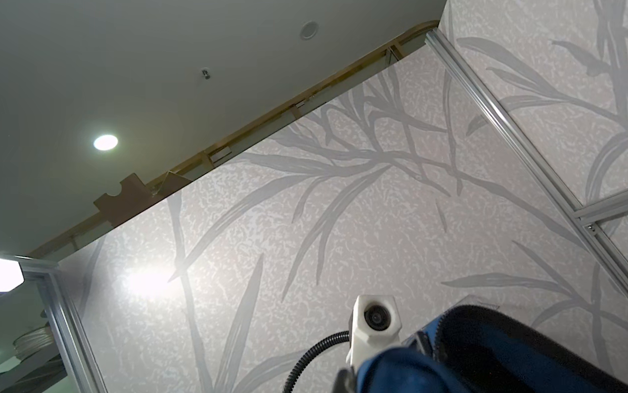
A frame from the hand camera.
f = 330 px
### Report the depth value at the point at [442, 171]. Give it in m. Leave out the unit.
0.77

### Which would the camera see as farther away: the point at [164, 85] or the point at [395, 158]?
point at [164, 85]

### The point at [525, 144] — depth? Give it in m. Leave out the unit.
0.73

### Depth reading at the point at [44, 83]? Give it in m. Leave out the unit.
1.69

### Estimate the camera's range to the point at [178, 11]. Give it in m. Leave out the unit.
1.71

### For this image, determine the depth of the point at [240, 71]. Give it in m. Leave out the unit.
2.26

